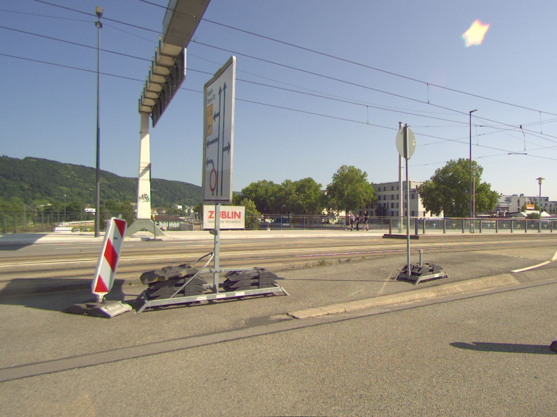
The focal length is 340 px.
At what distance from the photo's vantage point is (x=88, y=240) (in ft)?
59.7

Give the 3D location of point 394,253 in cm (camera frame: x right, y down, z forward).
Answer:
(341, 129, 987)

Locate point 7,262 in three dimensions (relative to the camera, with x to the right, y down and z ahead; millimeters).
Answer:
(-6014, 1150, 8005)

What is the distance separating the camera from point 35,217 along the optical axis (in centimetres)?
2249

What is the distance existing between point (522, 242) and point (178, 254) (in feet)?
47.3

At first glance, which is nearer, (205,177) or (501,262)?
(205,177)

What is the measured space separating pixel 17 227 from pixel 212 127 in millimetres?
22453

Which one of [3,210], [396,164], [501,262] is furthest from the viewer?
[396,164]

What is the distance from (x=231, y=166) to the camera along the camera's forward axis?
16.2 feet

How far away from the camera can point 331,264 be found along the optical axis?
8.18m

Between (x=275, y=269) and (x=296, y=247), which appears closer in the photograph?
(x=275, y=269)

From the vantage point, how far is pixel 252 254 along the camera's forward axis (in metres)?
9.60

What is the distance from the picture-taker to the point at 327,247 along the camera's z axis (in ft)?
37.9

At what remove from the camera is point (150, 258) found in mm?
8681

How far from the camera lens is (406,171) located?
668 centimetres

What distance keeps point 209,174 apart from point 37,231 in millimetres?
20857

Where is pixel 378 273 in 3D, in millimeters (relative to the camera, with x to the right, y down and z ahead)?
(2147, 1334, 7198)

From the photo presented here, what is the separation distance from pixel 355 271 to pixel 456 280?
1993 mm

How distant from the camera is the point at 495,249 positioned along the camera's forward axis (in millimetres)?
11585

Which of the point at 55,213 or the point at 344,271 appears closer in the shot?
the point at 344,271

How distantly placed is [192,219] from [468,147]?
28551 millimetres

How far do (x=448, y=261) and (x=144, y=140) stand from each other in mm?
18239

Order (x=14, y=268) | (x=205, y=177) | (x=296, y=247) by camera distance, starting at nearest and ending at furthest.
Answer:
(x=205, y=177) < (x=14, y=268) < (x=296, y=247)
